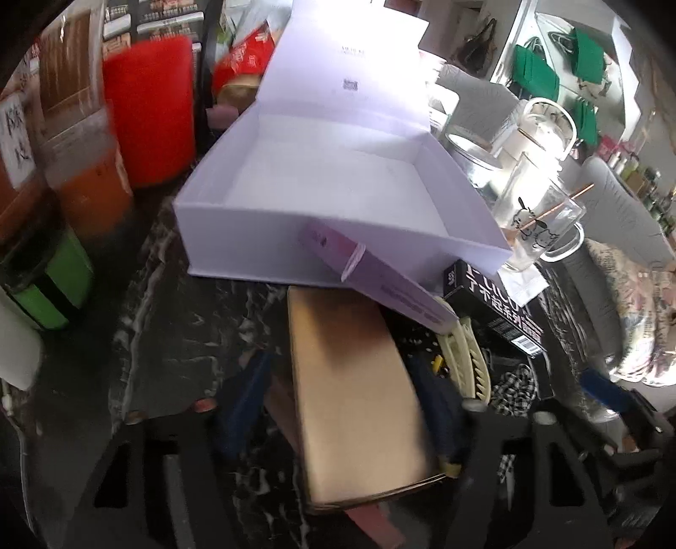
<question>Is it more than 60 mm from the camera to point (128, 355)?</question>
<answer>Yes.</answer>
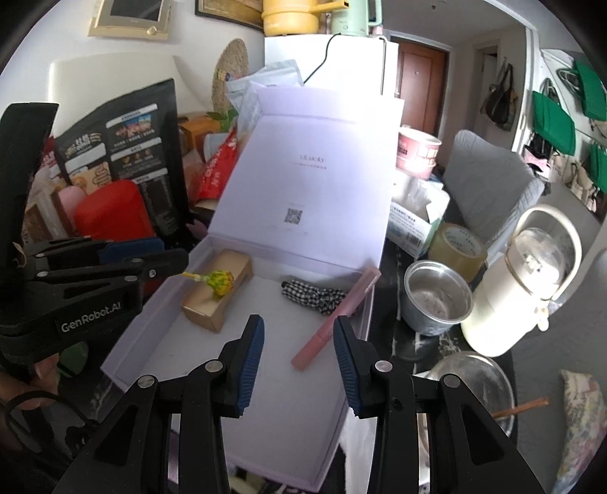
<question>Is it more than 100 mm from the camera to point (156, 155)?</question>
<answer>Yes.</answer>
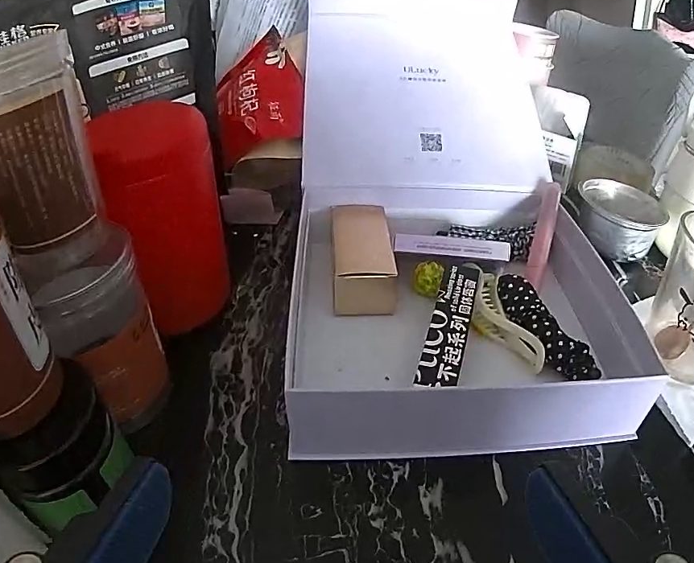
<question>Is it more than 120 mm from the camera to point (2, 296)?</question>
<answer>Yes.</answer>
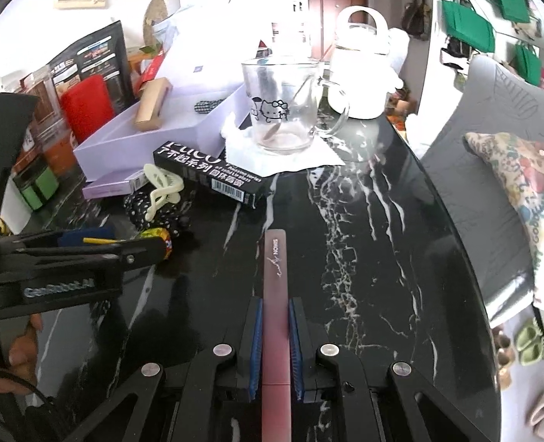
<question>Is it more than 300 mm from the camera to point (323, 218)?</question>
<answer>No.</answer>
